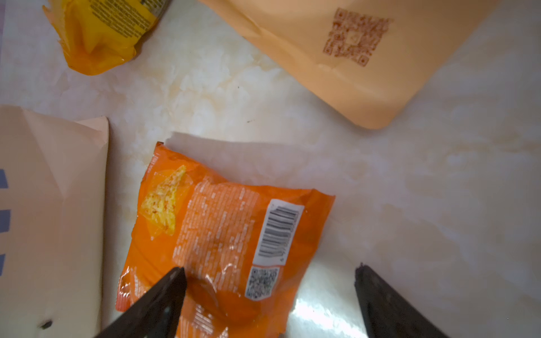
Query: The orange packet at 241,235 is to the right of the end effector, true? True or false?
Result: false
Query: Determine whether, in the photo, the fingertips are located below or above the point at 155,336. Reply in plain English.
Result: The fingertips appear above the point at 155,336 in the photo.
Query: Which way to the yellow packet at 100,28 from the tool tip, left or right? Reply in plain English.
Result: With respect to the fingers, the yellow packet at 100,28 is located on the left.
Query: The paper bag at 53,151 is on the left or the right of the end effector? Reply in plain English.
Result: Compared with the jaws, the paper bag at 53,151 is off to the left.
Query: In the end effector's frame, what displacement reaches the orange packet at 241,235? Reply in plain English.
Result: In the end effector's own frame, reaching the orange packet at 241,235 takes a move of 0.012 m to the left, 0.022 m up and 0.005 m forward.
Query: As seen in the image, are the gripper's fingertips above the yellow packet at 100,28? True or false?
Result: False.
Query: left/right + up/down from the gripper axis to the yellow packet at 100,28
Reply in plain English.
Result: The in-plane displacement from the gripper axis to the yellow packet at 100,28 amounts to 0.126 m to the left and 0.113 m up.
